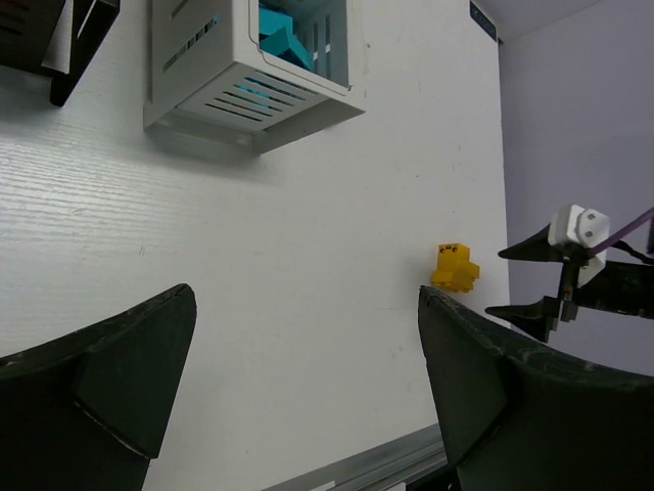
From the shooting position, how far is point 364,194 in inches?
18.61

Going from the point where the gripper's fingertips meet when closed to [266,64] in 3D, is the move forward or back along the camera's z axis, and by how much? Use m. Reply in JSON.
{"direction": "forward", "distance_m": 0.074}

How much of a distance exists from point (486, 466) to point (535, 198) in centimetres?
78.9

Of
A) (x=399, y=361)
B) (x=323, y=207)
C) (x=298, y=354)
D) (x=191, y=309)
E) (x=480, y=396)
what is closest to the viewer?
(x=480, y=396)

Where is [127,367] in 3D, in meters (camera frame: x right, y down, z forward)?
(-0.047, 0.029, 0.098)

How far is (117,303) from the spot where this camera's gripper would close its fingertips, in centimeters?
19.4

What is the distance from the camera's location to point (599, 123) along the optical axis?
0.70 meters

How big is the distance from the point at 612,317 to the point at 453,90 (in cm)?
46.1

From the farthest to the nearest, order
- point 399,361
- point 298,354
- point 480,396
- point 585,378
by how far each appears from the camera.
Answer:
1. point 399,361
2. point 298,354
3. point 480,396
4. point 585,378

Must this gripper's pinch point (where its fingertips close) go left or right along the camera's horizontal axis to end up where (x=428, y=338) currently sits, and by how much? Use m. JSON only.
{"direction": "right", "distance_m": 0.042}

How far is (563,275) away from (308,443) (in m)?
0.32

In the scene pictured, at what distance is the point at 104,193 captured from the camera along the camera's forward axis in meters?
0.28

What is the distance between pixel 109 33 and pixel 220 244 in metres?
0.18

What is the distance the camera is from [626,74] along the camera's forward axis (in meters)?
0.68

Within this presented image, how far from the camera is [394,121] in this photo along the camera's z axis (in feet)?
1.72

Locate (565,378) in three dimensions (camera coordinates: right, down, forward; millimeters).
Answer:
(39, 21, 64)

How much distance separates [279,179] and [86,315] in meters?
0.20

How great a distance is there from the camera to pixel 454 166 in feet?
2.05

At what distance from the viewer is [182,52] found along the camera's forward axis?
259mm

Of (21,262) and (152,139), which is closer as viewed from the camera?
(21,262)

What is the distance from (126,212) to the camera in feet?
0.96

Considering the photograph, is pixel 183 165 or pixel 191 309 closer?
pixel 191 309

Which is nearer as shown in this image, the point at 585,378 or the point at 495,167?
the point at 585,378

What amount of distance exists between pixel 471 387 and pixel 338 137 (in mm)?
388

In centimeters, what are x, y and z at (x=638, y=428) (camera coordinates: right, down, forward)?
(3.9, 2.2, 4.9)

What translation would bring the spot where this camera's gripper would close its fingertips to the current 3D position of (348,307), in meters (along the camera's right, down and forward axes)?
(0.038, 0.047, 0.293)

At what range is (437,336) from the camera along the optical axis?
0.402ft
